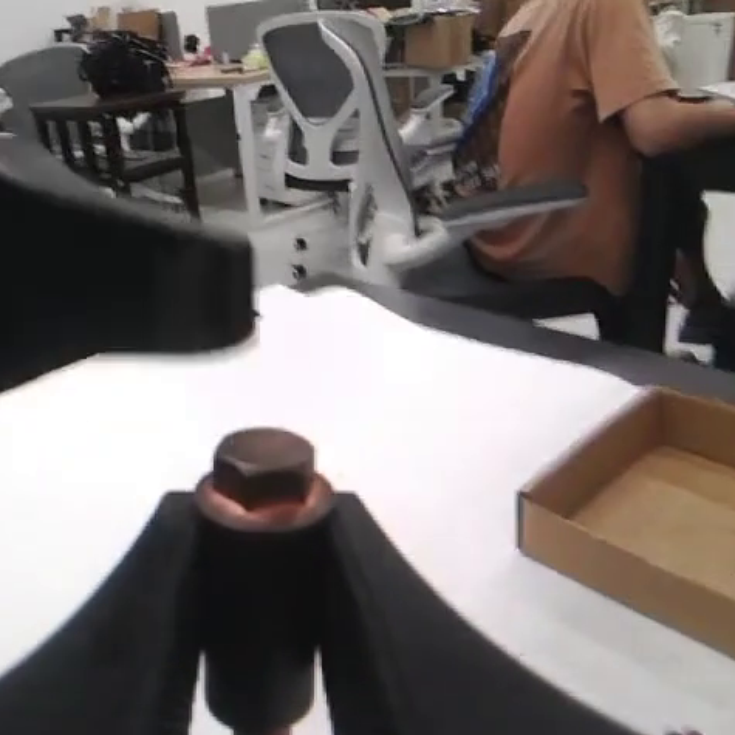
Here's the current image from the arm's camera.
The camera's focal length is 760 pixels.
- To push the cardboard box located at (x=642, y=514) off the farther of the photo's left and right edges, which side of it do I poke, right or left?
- right
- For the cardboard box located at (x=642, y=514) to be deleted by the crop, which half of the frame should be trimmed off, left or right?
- right
